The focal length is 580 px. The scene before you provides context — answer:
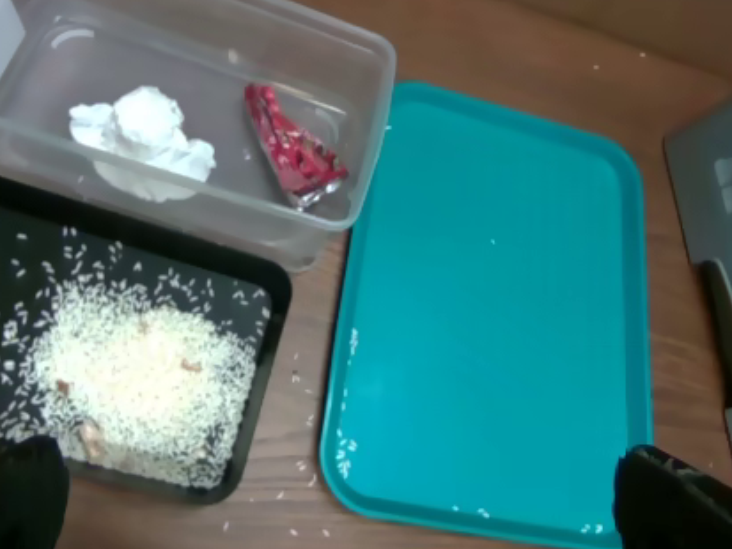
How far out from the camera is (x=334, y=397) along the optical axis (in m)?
0.466

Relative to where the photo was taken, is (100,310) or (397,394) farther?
(397,394)

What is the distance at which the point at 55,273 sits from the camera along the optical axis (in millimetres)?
440

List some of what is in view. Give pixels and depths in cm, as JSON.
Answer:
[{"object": "wad", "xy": [144, 131], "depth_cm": 45.5}, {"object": "wrapper", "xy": [291, 147], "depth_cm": 50.8}]

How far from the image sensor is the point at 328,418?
45.7 cm

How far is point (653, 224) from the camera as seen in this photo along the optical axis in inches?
24.97

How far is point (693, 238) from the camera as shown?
62.8 cm

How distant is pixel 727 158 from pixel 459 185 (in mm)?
279

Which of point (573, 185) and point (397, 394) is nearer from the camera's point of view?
point (397, 394)

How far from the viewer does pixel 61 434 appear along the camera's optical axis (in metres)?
0.406

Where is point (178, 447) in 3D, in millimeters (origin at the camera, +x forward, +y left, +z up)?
(426, 141, -129)

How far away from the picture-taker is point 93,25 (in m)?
0.507

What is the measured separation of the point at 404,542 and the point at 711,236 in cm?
44.0

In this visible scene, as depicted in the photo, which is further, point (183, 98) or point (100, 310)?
point (183, 98)

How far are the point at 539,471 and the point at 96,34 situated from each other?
55.5 centimetres

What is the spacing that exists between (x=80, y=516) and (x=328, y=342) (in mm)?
223

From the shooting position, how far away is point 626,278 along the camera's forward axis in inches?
23.34

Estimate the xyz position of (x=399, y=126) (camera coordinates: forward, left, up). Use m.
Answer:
(0.577, -0.033, 0.148)
